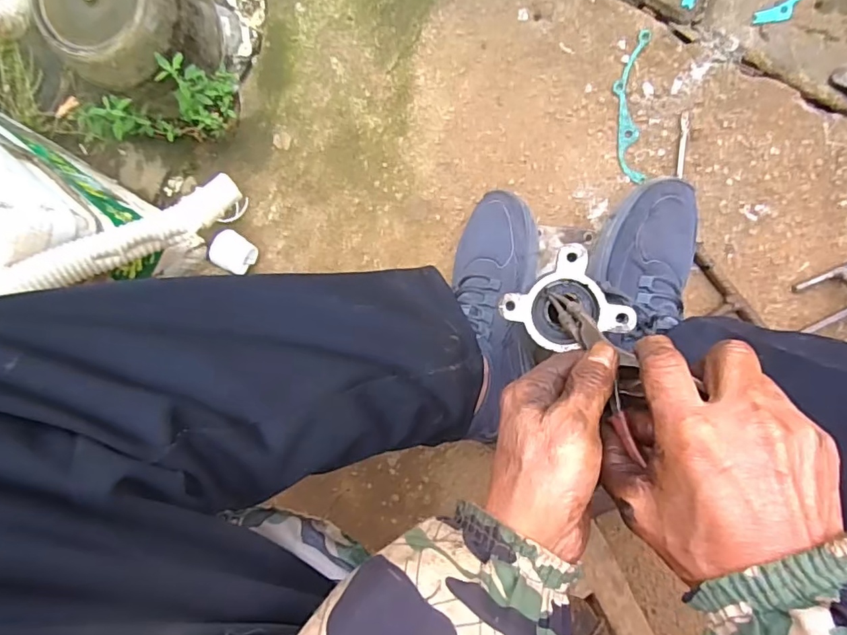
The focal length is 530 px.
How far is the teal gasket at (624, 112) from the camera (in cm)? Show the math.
Edge pixels: (641, 29), (633, 184)
Physical size: about 16.0 cm
Size in the image = sqrt((641 - 633)^2 + (184 - 29)^2) = 155 px
Distance = focal length * physical size / size in the image = 530 * 16.0 / 155 = 54.7 cm
